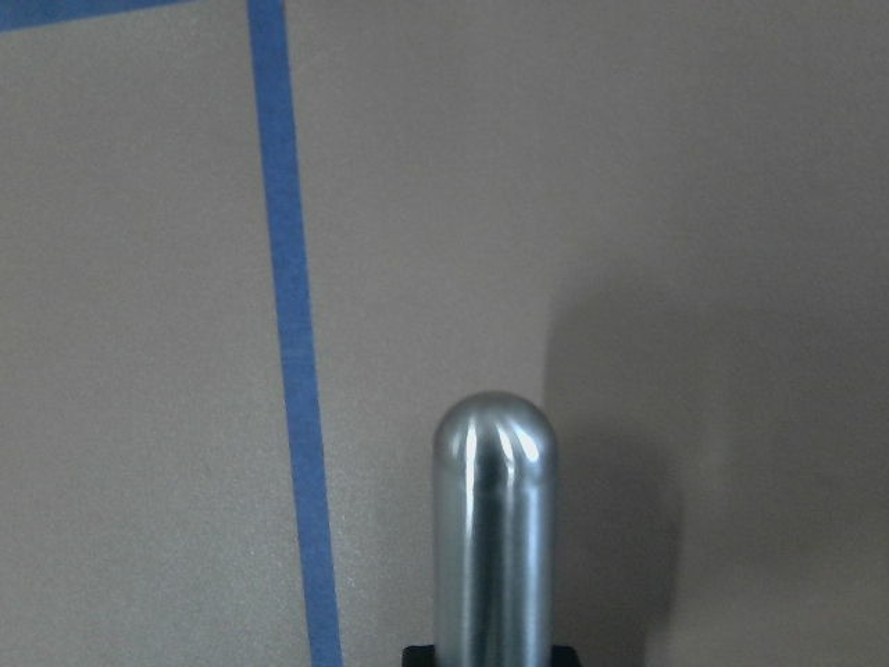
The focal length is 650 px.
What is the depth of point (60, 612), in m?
0.211
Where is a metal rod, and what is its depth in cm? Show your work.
Pixel: (495, 441)
Edge pixels: (435, 529), (552, 529)
Span in the image = 552 − 435 = 117 px
Actual span ≈ 2.3 cm
Depth = focal length × actual span ÷ span in the image = 650 × 2.3 ÷ 117 = 12.8 cm
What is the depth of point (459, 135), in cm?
14.7
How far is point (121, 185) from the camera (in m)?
0.173
